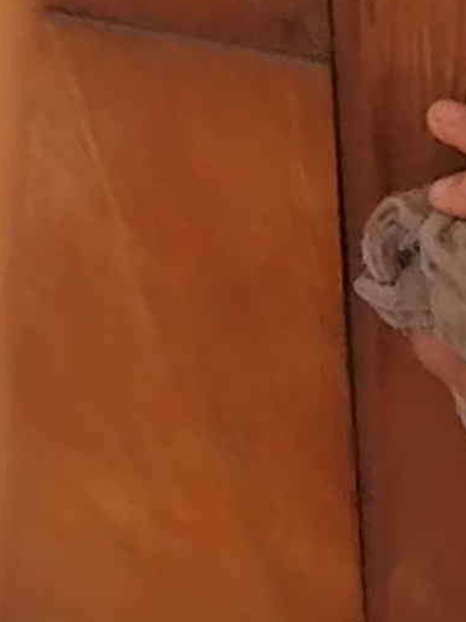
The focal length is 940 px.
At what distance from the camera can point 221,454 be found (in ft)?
2.349

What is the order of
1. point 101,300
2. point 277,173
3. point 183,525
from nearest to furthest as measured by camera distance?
1. point 277,173
2. point 101,300
3. point 183,525

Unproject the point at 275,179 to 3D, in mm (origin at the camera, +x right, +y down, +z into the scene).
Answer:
(20, -62, 438)

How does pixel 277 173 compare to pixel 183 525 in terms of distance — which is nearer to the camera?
pixel 277 173

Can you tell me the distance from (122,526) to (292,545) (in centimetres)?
18.8

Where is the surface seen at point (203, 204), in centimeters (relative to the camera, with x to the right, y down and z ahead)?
(-1.5, -5.4, 47.6)

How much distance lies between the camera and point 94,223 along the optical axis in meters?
0.522

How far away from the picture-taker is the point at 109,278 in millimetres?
565

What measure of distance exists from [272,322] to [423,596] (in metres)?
0.337

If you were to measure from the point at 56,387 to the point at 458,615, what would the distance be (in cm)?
36.2

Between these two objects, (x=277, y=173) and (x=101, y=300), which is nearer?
(x=277, y=173)

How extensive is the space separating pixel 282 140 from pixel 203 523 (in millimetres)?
501

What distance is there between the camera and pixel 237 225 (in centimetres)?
47.7

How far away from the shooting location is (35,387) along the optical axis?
716 mm

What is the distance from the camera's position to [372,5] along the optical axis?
33.4 centimetres

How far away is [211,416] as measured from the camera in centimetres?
66.8

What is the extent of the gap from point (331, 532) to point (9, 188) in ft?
1.791

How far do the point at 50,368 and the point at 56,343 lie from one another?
1.49 inches

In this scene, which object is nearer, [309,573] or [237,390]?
[237,390]

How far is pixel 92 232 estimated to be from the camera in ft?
1.737

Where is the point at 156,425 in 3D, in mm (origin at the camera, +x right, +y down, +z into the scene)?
(-55, 84, 711)

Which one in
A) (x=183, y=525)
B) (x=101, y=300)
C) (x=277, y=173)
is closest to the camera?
(x=277, y=173)

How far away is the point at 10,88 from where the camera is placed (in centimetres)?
27.0
